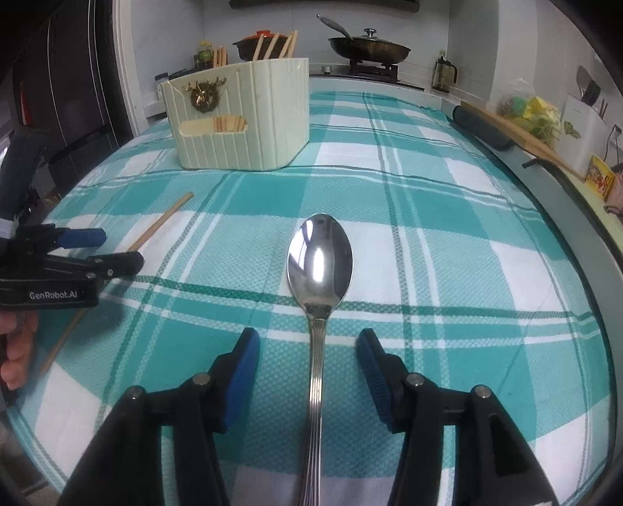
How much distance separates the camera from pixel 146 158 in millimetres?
312

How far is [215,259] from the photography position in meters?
0.160

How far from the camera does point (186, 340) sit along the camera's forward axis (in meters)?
0.121

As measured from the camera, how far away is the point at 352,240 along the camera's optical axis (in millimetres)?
171

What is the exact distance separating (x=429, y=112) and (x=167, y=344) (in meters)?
0.748

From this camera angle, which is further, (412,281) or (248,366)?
(412,281)

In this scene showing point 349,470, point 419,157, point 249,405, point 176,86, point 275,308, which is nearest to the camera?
point 349,470

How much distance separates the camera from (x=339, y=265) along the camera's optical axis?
14.0 cm

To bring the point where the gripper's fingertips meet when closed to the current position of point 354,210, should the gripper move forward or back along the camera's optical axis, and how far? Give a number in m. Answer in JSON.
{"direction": "forward", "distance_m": 0.065}

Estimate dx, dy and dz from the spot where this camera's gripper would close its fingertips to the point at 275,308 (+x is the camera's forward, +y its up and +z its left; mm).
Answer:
(6, 14, 19)

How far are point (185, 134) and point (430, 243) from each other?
0.280m

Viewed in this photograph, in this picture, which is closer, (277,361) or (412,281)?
(277,361)

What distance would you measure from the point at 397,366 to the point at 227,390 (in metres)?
0.065

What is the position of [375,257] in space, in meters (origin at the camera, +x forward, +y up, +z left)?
(0.161, 0.008, -0.047)

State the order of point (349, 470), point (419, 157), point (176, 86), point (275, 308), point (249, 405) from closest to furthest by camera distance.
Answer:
point (349, 470), point (249, 405), point (275, 308), point (176, 86), point (419, 157)

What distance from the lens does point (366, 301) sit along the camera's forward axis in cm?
13.8

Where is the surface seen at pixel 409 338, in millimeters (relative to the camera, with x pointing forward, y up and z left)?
(122, -39, -57)

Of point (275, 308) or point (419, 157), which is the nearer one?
point (275, 308)

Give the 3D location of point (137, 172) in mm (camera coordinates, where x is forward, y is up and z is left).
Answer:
(278, 150, 262)

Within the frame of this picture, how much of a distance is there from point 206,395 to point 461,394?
0.307 feet

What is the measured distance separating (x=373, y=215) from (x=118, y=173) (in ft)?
1.339

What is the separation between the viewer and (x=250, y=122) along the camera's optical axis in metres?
0.197

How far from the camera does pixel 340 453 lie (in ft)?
0.278

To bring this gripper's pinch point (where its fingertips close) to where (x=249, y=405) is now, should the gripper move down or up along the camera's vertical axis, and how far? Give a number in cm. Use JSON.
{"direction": "down", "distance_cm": 2.9}

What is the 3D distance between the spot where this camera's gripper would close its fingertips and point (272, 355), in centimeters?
2.4

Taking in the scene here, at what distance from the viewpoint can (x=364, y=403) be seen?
100mm
